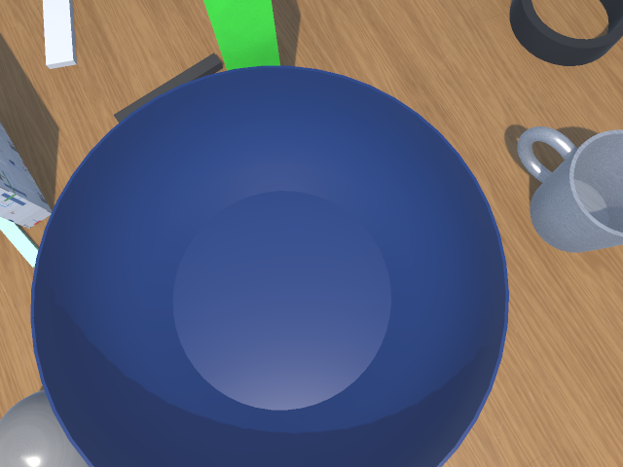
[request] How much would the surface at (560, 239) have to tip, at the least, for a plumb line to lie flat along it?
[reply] 6°.
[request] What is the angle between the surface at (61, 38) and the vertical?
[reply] 90°.
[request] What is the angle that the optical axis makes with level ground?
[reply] 76°.
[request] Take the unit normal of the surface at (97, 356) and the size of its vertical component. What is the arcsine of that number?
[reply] 24°.
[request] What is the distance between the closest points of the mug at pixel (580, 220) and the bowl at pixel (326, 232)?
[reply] 6.5cm.
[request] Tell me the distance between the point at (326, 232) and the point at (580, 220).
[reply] 16.9cm.
